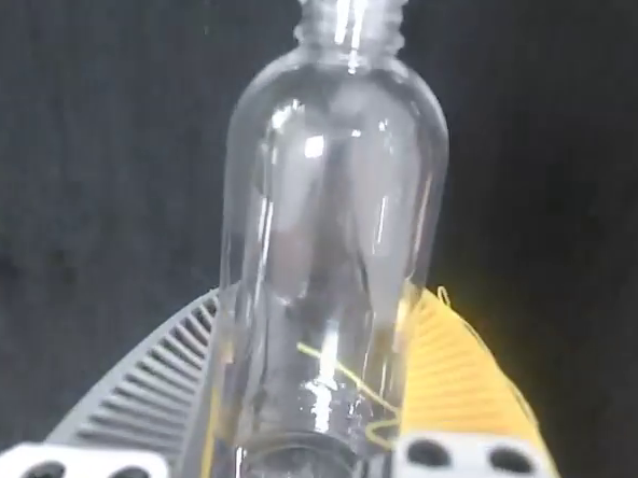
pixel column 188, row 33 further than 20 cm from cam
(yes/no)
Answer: no
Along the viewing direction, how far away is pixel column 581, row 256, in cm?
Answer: around 11.8 cm
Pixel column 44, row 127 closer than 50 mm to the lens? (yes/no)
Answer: no
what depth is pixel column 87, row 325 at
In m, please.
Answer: around 0.123 m
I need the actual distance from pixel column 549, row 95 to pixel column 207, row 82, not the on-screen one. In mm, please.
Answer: around 69 mm
